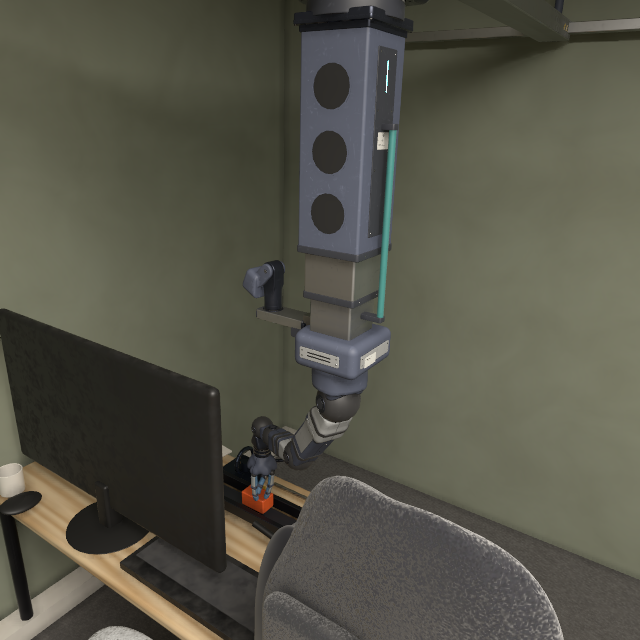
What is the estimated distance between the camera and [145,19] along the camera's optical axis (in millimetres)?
2283

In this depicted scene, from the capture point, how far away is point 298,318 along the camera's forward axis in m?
1.31

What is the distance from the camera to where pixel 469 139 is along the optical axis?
2.60m

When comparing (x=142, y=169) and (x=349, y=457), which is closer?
(x=142, y=169)

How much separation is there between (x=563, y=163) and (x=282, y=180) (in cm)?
154.0

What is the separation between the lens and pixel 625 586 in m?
2.67

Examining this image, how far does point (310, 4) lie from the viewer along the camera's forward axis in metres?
1.01

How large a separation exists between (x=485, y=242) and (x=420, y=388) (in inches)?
35.72

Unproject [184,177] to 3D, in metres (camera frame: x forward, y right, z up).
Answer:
(2.631, -0.645, 0.678)

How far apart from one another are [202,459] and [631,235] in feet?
6.48

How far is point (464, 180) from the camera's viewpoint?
2.67m

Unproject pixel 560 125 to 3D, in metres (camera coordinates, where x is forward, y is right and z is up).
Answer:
(2.371, 1.031, 0.834)

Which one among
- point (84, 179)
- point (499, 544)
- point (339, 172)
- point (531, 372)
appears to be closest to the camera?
point (339, 172)

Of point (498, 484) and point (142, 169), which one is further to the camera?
point (498, 484)

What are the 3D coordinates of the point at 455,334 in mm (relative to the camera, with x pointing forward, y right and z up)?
(2908, 713, -76)

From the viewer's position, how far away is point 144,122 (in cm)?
238.3

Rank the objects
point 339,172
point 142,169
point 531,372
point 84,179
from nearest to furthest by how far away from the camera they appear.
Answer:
point 339,172 → point 84,179 → point 142,169 → point 531,372

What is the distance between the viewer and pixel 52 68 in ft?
6.60

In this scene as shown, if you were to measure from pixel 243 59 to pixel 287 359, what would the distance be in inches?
70.57

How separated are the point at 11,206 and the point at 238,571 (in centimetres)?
149.1

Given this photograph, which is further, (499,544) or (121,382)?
(499,544)

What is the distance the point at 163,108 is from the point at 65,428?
1434mm

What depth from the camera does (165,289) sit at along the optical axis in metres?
2.68
